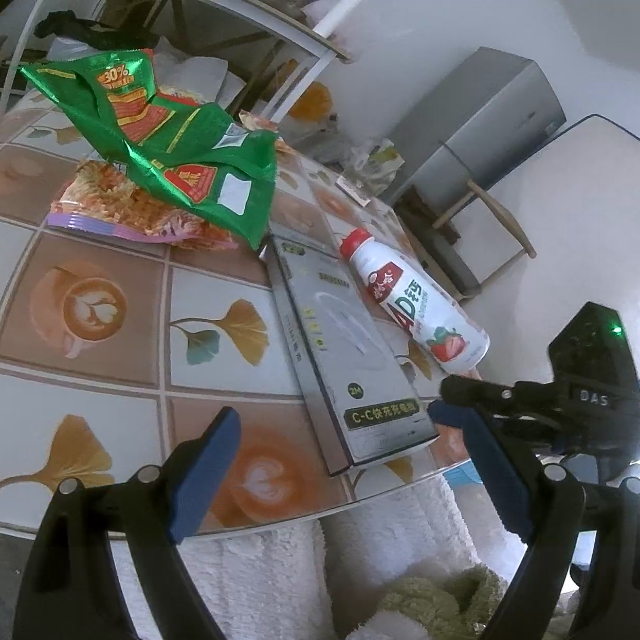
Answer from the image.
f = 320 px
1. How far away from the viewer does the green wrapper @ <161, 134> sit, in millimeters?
183 millimeters
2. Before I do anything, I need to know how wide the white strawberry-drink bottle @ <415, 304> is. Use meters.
0.061 meters
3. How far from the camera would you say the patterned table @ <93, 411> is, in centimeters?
10.3 centimeters
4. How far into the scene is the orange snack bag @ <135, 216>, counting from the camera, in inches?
6.0 inches
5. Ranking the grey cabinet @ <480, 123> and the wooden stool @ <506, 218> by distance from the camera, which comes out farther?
The grey cabinet
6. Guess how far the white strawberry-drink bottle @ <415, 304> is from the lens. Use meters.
0.324 meters
